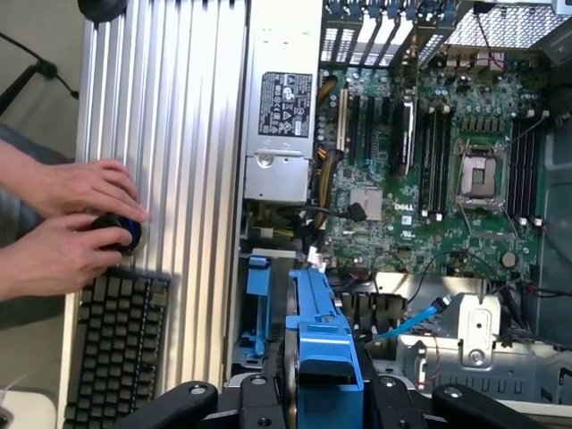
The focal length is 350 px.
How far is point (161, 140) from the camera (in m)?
0.53
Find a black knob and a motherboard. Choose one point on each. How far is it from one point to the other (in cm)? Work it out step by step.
Black knob: at (108, 221), depth ≈ 47.3 cm
Motherboard: at (451, 189), depth ≈ 49.4 cm
Gap across the image ≈ 47.6 cm
Depth gap = 49.4 - 47.3 = 2.1 cm
Distance = √(gap across the image² + depth gap²) = √(47.6² + 2.1²) = 47.6 cm
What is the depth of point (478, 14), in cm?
37.2
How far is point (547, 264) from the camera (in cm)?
47.2
